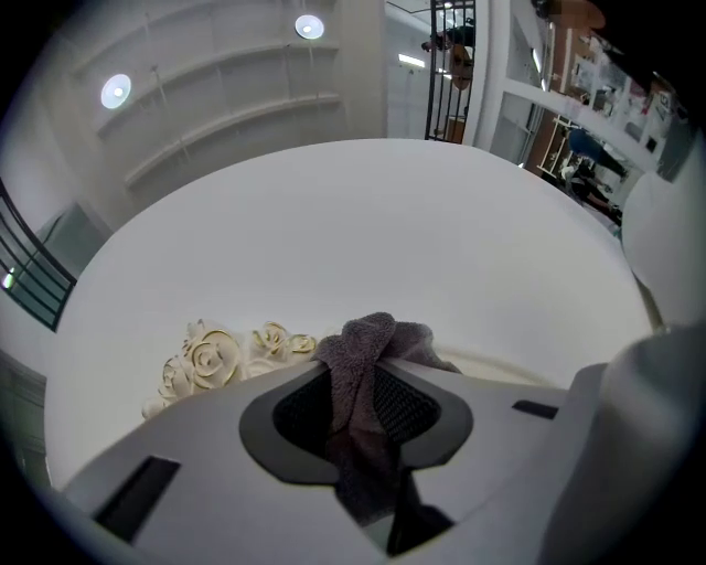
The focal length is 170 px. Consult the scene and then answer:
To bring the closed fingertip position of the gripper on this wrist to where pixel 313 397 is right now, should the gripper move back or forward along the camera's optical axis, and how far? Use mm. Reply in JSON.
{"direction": "back", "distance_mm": 31}

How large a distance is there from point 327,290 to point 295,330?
45mm

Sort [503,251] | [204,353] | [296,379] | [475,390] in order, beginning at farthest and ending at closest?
1. [503,251]
2. [204,353]
3. [296,379]
4. [475,390]

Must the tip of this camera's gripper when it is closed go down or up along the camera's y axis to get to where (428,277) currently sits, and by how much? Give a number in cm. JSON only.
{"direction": "up", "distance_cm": 5.6}

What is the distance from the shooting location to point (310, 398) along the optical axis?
7.7 centimetres

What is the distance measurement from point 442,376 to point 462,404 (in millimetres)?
22

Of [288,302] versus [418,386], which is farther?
[288,302]

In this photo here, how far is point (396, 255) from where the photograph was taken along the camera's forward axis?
17.3cm

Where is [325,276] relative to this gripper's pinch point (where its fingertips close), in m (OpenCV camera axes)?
(-0.033, -0.057, 0.049)

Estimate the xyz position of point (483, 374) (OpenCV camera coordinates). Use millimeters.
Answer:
(99, 72, 97)

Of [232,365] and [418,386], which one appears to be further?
[232,365]

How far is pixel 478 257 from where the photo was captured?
17.0cm

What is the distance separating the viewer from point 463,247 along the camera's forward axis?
0.591 ft

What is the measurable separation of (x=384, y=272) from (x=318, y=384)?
0.113 m

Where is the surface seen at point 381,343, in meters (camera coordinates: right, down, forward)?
(0.018, 0.040, 0.099)

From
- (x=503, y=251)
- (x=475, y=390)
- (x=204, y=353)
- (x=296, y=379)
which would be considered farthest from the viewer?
(x=503, y=251)

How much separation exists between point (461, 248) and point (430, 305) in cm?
9.7

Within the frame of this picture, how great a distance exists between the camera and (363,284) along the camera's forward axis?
152mm

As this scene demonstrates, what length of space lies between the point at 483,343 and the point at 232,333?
21.0 centimetres

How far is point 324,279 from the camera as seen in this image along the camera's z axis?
15.6 cm

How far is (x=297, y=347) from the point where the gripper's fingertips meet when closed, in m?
0.048

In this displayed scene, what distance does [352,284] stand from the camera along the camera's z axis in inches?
6.00

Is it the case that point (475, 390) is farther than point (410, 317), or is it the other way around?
point (410, 317)

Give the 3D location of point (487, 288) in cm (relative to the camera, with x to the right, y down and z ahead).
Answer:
(13.8, 0.9, 14.4)

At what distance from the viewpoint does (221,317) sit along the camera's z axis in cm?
13.0

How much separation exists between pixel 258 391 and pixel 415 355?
9.2 centimetres

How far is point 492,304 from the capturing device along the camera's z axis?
0.133 meters
